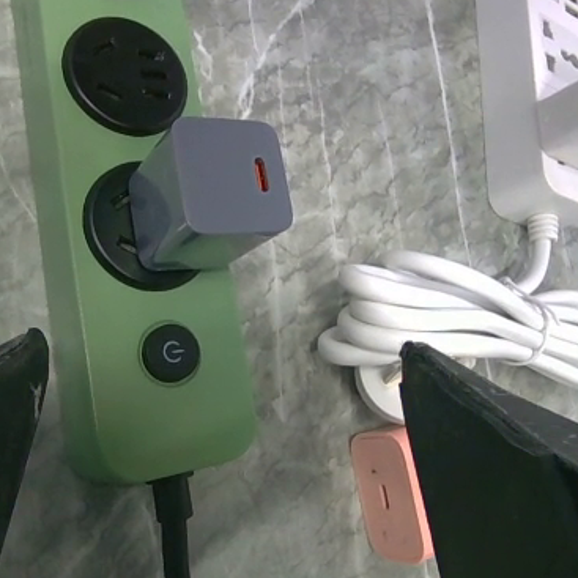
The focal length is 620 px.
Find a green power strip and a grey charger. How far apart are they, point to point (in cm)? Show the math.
Green power strip: at (134, 429), depth: about 15.3 cm
Grey charger: at (208, 192), depth: about 13.7 cm
Difference across the image: about 6.0 cm
Depth difference = 15.3 - 13.7 = 1.6 cm
Distance = sqrt(difference across the image^2 + depth difference^2) = sqrt(6.0^2 + 1.6^2) = 6.2 cm
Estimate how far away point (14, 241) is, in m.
0.179
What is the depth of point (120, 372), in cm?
15.5
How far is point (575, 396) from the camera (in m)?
0.289
